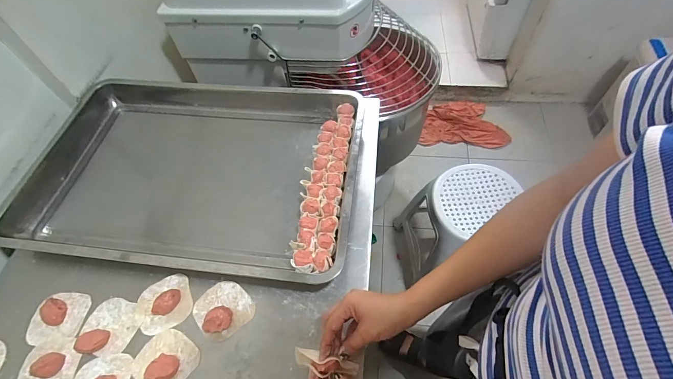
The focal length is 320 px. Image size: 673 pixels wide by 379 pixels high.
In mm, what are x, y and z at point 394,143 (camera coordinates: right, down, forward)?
(194, -153, 1087)

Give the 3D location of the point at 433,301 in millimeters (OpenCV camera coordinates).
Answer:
(114, 131, 377)

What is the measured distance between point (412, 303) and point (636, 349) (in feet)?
0.80

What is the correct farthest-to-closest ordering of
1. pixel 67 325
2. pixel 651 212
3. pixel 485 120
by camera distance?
pixel 485 120 → pixel 67 325 → pixel 651 212

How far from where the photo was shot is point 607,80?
1.52 meters

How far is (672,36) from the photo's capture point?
1323mm

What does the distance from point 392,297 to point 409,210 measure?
825 mm

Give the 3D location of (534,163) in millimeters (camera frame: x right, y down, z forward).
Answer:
(908, -116, 1493)

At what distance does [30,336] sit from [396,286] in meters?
1.08

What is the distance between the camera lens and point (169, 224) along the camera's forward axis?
57.9 cm

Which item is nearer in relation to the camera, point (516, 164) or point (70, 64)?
point (70, 64)

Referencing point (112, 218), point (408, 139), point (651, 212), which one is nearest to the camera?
point (651, 212)

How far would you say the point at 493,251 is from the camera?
0.36m

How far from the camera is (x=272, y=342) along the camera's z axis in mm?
457

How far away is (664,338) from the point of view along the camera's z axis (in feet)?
0.47

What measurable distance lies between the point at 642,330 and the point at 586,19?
1.62 metres

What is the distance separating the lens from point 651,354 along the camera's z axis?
0.481ft

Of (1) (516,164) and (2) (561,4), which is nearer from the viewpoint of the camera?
(2) (561,4)

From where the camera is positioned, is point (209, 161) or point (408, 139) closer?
point (209, 161)

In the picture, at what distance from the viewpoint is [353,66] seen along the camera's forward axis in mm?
866

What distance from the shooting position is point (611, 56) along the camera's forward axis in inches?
57.06

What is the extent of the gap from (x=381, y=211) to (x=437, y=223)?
51.9cm

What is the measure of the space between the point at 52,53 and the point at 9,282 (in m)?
0.43
